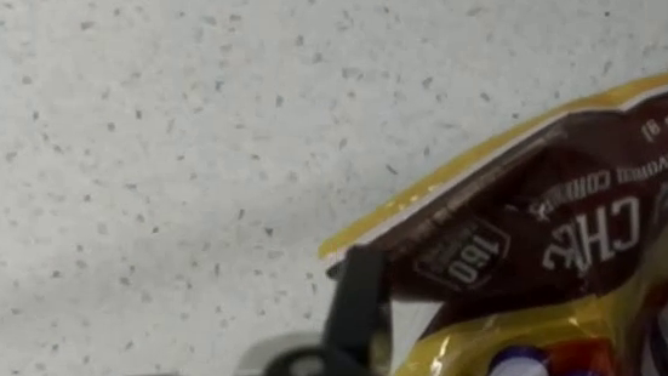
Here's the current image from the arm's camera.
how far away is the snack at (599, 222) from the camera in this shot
17.1 cm.
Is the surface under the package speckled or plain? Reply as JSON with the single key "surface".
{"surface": "speckled"}
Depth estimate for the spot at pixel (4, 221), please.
26.8 cm.
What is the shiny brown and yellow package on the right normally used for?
holding snack food
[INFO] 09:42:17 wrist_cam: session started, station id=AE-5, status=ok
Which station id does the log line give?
AE-5
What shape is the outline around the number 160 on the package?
It is an angular, badge-like shape with several straight sides.
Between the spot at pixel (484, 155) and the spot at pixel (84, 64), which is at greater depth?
The spot at pixel (84, 64).
